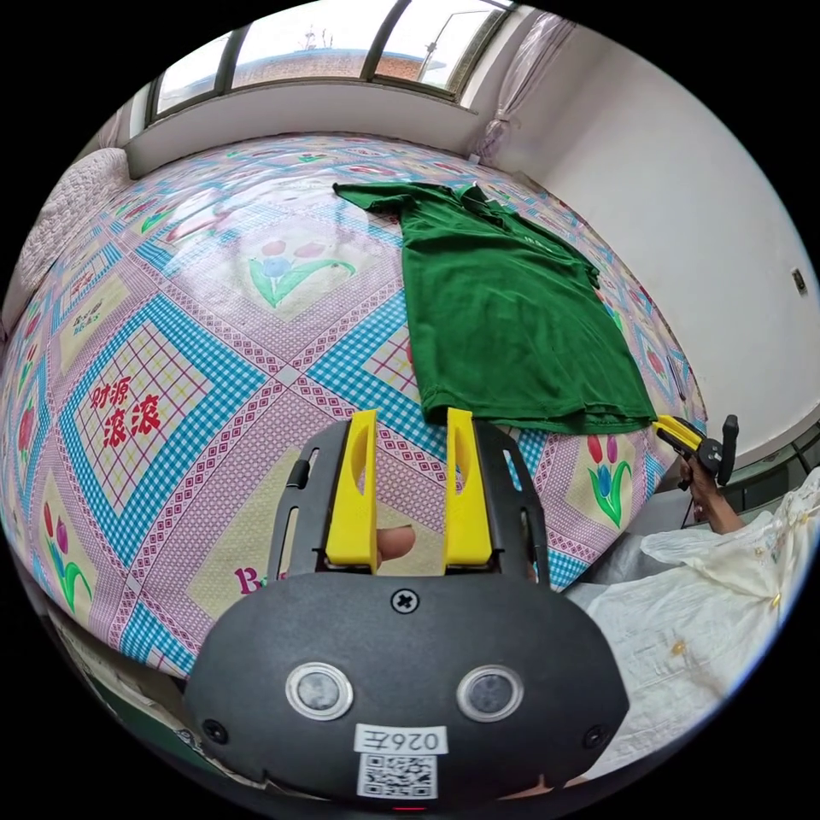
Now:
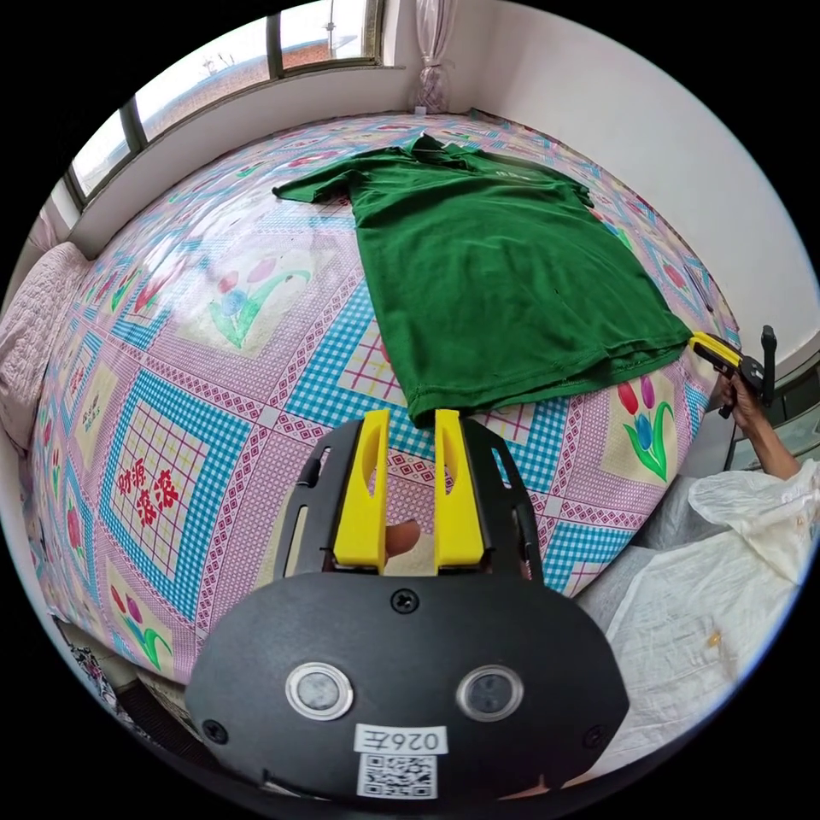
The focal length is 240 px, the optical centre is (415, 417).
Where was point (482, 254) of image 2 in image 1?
[499, 302]
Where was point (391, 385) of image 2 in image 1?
[409, 382]
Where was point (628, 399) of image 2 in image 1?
[595, 449]
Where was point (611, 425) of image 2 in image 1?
[577, 466]
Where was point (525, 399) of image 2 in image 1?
[514, 424]
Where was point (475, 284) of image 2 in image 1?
[490, 324]
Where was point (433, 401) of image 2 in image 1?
[447, 400]
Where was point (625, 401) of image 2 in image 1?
[592, 451]
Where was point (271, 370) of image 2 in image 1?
[301, 336]
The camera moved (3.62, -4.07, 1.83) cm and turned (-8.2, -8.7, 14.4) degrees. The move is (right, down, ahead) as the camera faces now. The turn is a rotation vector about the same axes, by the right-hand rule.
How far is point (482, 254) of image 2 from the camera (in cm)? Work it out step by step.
Same point in image 1: (499, 302)
Lens distortion: too large to triangulate
Depth ≈ 25.7 cm
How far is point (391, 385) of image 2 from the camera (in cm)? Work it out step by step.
Same point in image 1: (409, 382)
Lens distortion: small
Without the rotation = (409, 382) rotated by (8.2, 8.7, -14.4) degrees = (432, 344)
Shift in x = 432 − 391 = 41 px
Pixels from centre = 432 − 415 = 17 px
Depth = (focal length × move right − pixels from centre × move ahead) / shift = (240 × 3.62 − 17 × 1.83) / 41 = (868.8 − 31.11) / 41 = 837.69 / 41 = 20.4 cm
